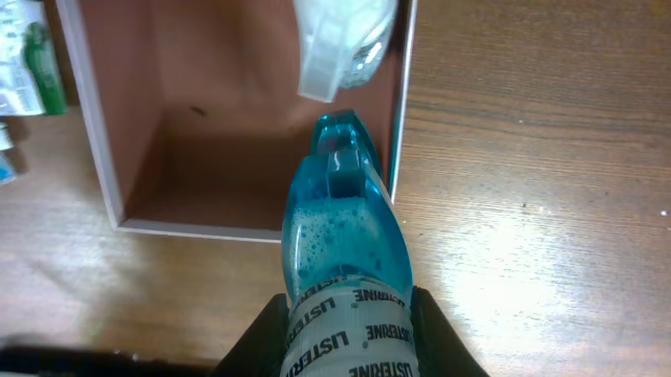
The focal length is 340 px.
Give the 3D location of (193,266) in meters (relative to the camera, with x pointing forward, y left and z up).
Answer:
(0.358, 0.147, -0.084)

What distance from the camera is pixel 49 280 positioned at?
377 millimetres

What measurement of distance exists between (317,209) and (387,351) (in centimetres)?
4.4

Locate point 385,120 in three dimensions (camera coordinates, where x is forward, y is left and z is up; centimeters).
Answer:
(27.9, -4.3, 5.5)

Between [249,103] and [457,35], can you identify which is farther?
[249,103]

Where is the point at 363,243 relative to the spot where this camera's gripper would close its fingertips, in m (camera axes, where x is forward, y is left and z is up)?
(0.002, -0.009, 0.019)

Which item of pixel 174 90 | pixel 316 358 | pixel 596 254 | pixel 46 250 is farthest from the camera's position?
pixel 46 250

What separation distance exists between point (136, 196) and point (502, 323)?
37.7 centimetres

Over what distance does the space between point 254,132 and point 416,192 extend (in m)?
0.155

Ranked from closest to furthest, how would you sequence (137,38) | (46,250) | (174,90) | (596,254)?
(137,38)
(174,90)
(596,254)
(46,250)

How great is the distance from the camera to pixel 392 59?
10.20 inches

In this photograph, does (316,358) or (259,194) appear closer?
(316,358)

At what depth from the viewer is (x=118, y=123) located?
0.237 meters

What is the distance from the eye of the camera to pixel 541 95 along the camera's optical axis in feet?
0.897

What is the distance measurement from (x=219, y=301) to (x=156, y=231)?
0.173m

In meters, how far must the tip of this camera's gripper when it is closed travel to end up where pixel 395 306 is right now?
0.022

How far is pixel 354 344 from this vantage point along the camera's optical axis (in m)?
0.068

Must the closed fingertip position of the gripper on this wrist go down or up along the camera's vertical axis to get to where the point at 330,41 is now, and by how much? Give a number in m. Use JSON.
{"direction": "up", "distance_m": 0.084}

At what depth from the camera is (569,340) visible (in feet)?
1.201

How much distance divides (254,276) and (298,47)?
9.08 inches

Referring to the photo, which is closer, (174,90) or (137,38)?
(137,38)

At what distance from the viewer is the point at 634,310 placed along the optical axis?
347 millimetres

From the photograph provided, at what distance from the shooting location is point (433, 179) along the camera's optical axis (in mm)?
306

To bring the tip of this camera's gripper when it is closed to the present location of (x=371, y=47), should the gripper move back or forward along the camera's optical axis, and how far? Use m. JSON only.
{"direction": "forward", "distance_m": 0.079}

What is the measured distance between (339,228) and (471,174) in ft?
0.784

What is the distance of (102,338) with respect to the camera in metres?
0.406

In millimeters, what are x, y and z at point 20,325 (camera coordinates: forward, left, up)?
(405, 375, -166)
